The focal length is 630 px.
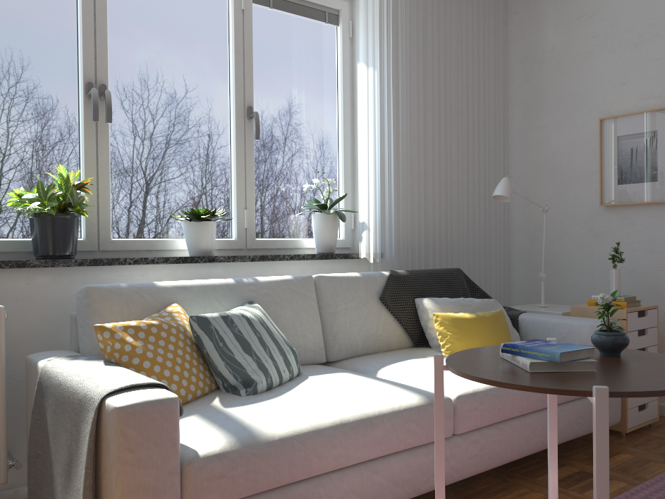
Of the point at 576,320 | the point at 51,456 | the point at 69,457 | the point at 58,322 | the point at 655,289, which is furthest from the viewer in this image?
the point at 655,289

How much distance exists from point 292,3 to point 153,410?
2635 mm

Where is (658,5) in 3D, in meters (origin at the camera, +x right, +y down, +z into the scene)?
(1.83, -1.36, 3.52)

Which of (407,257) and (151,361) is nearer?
(151,361)

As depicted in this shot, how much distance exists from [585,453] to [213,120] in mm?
2418

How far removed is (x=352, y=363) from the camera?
2.80m

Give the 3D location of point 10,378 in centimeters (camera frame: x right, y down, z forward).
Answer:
(-123, 49, 238)

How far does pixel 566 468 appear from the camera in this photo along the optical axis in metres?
2.70

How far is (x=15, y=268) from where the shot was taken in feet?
7.85

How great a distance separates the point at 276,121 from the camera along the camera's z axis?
11.3ft

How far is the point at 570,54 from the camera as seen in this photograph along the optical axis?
3942 mm

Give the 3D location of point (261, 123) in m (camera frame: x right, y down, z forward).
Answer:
(-0.38, -0.68, 3.38)

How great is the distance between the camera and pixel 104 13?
282 centimetres

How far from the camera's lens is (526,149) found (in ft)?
13.8

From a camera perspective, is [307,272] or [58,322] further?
[307,272]

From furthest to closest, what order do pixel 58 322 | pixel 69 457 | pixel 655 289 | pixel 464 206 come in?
pixel 464 206 > pixel 655 289 > pixel 58 322 > pixel 69 457

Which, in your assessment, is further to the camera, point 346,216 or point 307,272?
point 346,216

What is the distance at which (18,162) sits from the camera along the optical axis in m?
2.64

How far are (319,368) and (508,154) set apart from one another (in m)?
2.41

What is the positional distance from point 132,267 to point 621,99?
9.55ft

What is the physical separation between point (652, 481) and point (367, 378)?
124cm

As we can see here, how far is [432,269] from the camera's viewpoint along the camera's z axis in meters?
3.41

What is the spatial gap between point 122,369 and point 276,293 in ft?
3.12
